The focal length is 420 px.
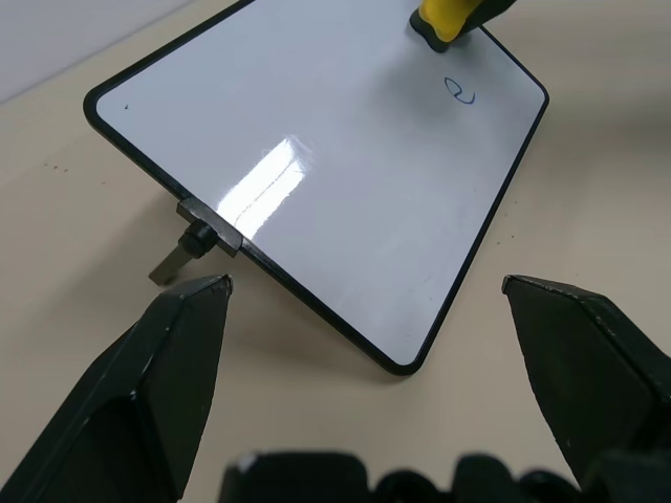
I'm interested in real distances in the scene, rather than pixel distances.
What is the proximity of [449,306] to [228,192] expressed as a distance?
12.8cm

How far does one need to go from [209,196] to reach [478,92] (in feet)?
0.709

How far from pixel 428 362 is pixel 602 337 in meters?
0.145

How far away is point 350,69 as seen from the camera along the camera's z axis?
25.1 centimetres

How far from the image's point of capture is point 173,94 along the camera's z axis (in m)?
0.195

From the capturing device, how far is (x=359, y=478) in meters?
0.051

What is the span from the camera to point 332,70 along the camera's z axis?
0.245 meters

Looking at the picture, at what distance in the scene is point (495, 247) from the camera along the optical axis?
9.75 inches

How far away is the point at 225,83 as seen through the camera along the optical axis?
20.9cm

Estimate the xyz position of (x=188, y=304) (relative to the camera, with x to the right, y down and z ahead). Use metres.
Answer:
(-0.027, 0.009, 0.075)

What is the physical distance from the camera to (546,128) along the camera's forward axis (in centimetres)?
31.5

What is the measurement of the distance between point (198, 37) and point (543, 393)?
0.729 ft

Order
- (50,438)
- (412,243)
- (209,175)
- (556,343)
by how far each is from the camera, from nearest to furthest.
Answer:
(50,438) < (556,343) < (209,175) < (412,243)

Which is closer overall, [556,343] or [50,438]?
[50,438]

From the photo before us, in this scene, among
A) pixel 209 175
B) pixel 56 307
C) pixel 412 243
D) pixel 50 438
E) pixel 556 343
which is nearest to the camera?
pixel 50 438

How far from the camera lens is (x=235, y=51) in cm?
21.8

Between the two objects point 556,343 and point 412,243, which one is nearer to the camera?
point 556,343

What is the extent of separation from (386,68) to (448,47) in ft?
0.226

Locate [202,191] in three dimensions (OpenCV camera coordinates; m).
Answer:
(-0.059, -0.029, 0.185)

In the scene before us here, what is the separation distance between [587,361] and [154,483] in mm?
76

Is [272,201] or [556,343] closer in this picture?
[556,343]

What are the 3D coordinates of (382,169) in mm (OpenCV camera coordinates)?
(27, -49, 235)

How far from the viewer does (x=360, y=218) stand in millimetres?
217
